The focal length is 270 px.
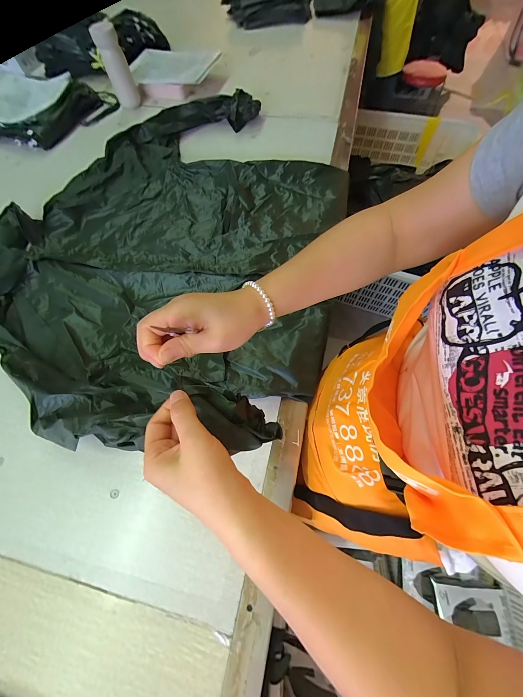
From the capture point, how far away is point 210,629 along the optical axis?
1.218 ft

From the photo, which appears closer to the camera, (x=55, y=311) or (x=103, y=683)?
(x=103, y=683)

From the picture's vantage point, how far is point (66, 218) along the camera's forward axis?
0.652m

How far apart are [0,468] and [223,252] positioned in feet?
1.900

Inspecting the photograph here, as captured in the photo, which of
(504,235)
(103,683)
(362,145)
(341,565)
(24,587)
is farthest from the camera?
(362,145)

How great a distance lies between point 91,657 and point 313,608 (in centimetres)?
40.4

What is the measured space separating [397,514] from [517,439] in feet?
0.685

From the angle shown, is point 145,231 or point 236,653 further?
point 145,231

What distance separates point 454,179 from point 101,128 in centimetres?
108.9

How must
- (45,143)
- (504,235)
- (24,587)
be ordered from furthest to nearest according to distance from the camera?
(45,143) > (24,587) > (504,235)

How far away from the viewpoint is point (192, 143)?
2.644 feet

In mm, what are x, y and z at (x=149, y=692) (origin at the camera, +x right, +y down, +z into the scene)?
(-146, 448, 348)

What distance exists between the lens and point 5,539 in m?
0.423

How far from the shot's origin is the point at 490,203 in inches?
8.32

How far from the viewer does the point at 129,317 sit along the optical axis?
55.3 centimetres

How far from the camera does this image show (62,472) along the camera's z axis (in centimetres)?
45.3

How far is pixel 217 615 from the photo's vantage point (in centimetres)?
37.5

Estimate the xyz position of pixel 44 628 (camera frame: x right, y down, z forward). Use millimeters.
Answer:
(-306, 394, 376)

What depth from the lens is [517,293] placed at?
0.151m

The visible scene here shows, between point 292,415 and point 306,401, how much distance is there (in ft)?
0.127

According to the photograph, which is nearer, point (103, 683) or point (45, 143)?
point (103, 683)

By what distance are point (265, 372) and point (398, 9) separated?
2342mm

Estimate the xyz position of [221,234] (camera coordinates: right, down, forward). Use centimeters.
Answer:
(-9.5, -27.2, 63.3)
